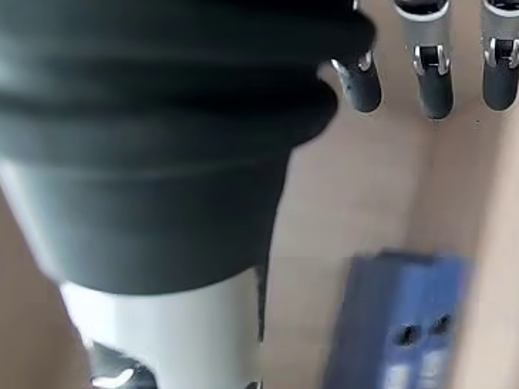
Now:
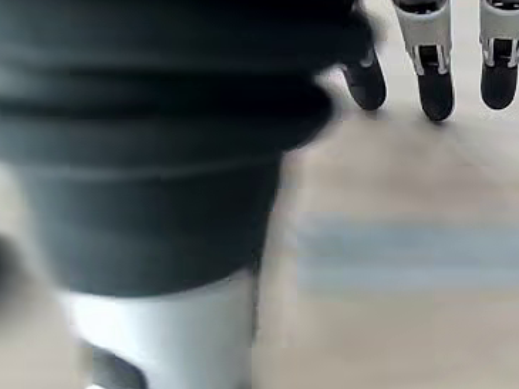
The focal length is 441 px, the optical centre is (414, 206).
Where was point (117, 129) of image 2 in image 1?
on the gripper
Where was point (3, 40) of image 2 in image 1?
on the gripper
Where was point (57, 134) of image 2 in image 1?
on the gripper
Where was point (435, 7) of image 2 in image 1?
on the gripper
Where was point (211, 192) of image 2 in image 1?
on the gripper
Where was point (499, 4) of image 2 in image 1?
on the gripper
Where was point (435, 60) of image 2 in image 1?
on the gripper
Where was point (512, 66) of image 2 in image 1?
on the gripper
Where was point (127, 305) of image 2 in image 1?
on the gripper
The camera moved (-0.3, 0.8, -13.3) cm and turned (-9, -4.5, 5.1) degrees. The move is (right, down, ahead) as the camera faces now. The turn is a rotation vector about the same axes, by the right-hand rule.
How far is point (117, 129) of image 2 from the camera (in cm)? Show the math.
Match in image 1: it moves with the camera, so can't triangulate
Depth by eye ≈ 4.5 cm
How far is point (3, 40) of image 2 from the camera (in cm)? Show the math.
Match in image 1: it moves with the camera, so can't triangulate
Depth by eye ≈ 4.1 cm
